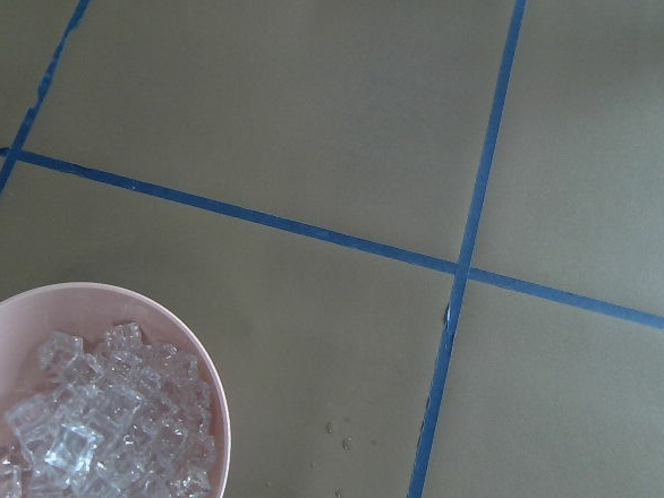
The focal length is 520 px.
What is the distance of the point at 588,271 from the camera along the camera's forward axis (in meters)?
0.438

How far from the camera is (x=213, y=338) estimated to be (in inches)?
16.60

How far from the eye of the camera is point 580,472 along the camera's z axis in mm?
402

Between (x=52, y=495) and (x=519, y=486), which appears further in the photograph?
(x=519, y=486)

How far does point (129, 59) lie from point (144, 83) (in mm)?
29

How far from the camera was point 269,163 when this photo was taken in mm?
457

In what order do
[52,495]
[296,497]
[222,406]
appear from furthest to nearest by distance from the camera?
[296,497] > [52,495] > [222,406]

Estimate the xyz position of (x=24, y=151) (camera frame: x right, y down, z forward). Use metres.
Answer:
(-0.271, -0.087, 0.457)

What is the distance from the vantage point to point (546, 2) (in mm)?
498

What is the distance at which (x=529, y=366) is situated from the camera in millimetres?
420

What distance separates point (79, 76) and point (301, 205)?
9.44 inches

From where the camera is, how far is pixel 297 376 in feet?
1.363

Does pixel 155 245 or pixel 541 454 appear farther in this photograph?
pixel 155 245

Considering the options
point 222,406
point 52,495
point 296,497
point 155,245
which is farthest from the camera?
point 155,245

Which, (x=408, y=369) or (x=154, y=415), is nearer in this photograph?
(x=154, y=415)

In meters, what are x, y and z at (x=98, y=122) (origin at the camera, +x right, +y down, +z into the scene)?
(-0.209, -0.113, 0.464)

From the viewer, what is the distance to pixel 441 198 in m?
0.452

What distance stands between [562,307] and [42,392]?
404 millimetres

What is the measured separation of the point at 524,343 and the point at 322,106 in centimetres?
26.5

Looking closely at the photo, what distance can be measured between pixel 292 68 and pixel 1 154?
0.269 meters

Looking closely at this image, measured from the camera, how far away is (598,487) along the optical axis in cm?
40.0

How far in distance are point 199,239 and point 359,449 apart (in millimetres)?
213

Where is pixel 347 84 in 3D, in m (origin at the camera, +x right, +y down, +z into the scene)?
(0.014, -0.150, 0.476)
